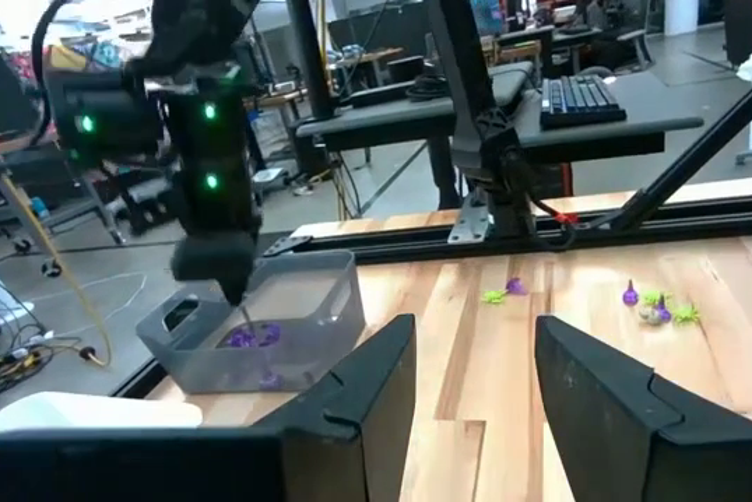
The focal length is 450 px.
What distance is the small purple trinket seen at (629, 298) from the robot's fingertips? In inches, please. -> Distance is 15.3 inches.
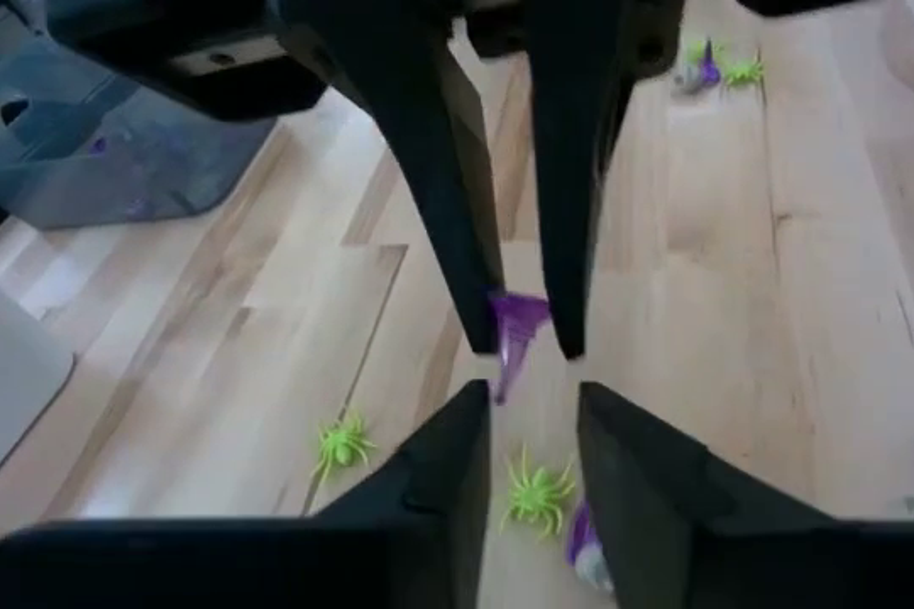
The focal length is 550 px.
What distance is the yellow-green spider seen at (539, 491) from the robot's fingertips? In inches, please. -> Distance is 3.7 inches.
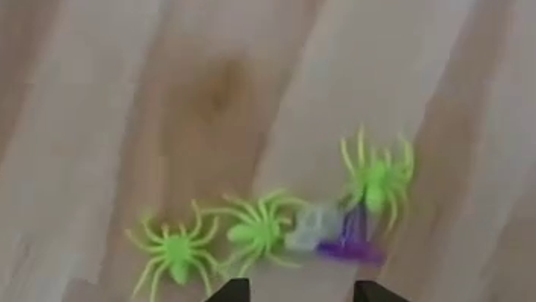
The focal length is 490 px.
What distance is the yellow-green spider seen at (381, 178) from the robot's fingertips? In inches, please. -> Distance is 2.5 inches.
